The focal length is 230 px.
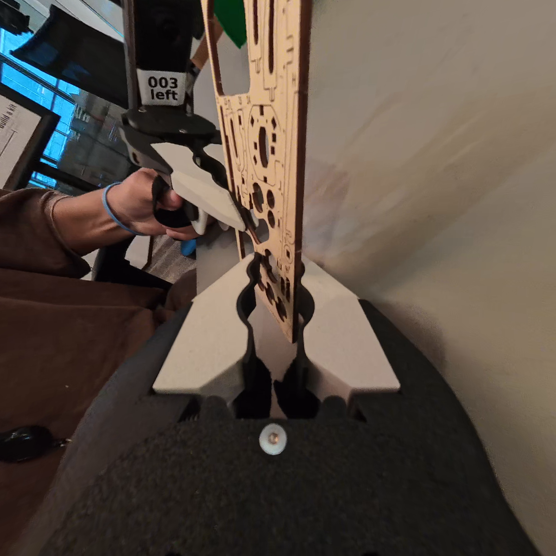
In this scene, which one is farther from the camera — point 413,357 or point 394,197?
point 394,197

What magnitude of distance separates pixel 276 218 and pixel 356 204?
2.49 inches

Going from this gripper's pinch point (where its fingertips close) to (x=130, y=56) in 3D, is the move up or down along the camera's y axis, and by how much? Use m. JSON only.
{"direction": "up", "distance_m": 0.153}

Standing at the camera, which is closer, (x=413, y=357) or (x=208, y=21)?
(x=413, y=357)

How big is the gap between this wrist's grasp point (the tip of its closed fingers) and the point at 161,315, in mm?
261

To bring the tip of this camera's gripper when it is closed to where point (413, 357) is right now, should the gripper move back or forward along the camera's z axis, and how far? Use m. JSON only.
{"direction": "back", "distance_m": 0.081}

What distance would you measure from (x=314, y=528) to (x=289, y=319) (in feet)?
0.320

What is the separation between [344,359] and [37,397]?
0.971 ft

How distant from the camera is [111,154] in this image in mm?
3462

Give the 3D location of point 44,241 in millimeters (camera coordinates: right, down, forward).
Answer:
(-323, -50, 322)

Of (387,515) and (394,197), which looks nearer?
(387,515)

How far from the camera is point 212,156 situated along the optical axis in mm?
190

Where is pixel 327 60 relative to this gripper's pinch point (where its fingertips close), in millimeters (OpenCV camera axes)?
(45, -177, 54)

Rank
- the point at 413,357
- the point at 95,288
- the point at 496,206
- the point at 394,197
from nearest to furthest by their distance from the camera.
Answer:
the point at 413,357, the point at 496,206, the point at 394,197, the point at 95,288

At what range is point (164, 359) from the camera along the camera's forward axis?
7.1 centimetres

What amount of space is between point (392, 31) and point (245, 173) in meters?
0.154

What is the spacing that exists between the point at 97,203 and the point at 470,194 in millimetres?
374

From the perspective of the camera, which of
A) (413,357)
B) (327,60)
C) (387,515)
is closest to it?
(387,515)

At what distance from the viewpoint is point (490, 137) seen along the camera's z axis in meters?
0.106

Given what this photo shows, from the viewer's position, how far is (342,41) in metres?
0.200

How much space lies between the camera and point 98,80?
35.52 inches

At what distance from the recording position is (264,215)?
0.124 metres

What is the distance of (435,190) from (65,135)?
15.842ft

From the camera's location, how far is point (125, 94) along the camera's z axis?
0.933 metres

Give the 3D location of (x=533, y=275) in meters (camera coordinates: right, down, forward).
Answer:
(0.093, -0.001, 0.085)

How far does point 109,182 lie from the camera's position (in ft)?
11.421

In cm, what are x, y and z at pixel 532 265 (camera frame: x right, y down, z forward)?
(9.4, -0.5, 8.6)
